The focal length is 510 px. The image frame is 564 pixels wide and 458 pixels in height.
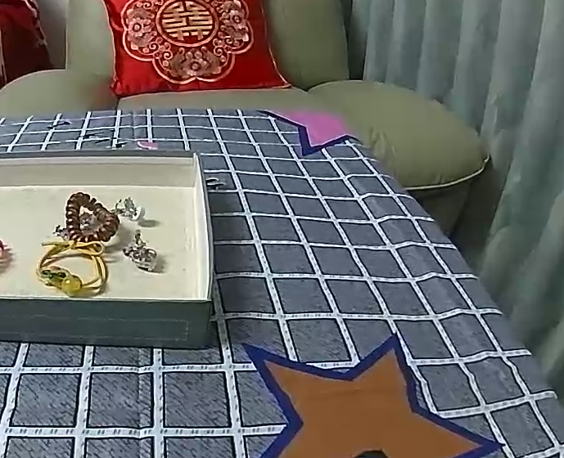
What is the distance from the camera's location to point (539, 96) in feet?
2.643

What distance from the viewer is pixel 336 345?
0.304 m

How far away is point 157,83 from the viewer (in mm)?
1092

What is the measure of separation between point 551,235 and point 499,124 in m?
0.259

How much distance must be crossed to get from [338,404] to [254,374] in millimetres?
50

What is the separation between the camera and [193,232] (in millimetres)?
385

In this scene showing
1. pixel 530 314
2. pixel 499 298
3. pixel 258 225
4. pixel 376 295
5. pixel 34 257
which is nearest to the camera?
pixel 34 257

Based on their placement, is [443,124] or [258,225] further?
[443,124]

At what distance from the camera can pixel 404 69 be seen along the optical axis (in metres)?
1.295

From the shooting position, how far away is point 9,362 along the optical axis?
24.3cm

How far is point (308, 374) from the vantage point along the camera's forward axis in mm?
280

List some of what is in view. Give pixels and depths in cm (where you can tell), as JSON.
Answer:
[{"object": "brown heart-shaped clip", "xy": [90, 214], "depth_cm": 36.0}, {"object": "green armchair", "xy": [302, 15], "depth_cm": 131.2}, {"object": "yellow hair tie", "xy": [74, 271]}]

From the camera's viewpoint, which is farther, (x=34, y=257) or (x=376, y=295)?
(x=376, y=295)

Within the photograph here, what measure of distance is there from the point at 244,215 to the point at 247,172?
0.092 metres

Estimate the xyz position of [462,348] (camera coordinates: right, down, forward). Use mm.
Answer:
(128, 75, 327)

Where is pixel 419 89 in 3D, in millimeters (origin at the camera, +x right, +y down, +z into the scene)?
(373, -365, 1255)

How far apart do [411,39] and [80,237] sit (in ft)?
3.793

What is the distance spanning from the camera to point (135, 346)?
272 mm
